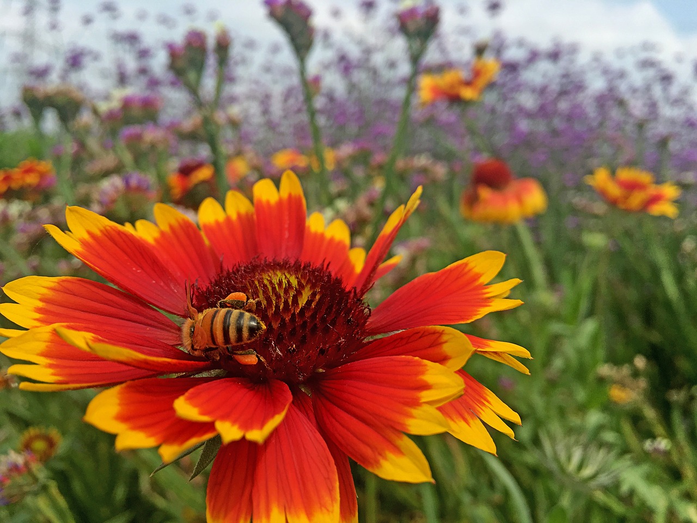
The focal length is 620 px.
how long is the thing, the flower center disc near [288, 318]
2.9 centimeters end to end.
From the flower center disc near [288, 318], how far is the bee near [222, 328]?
About 1.8 centimeters, straight-line.
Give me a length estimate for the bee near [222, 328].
1.2 centimeters or so.
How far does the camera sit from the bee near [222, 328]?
About 8.8 centimeters.
